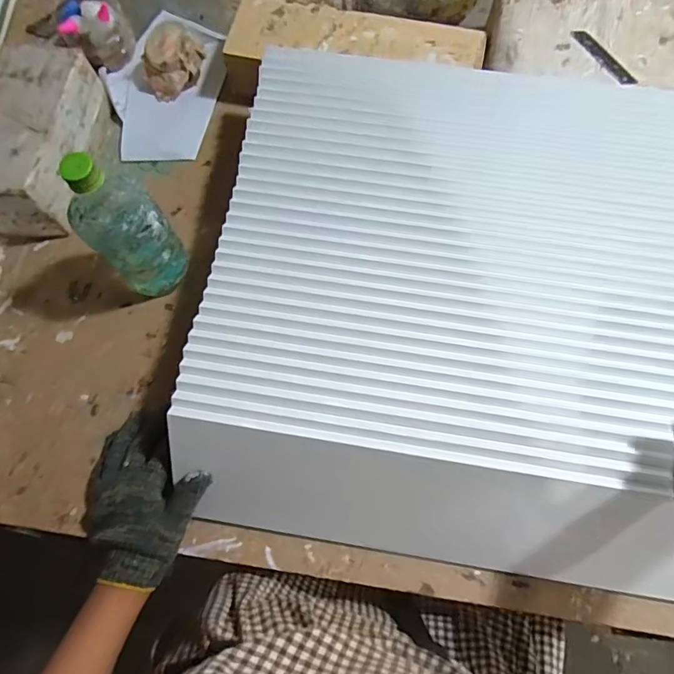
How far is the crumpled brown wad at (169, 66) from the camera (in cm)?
66.9
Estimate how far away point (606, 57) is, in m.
0.58
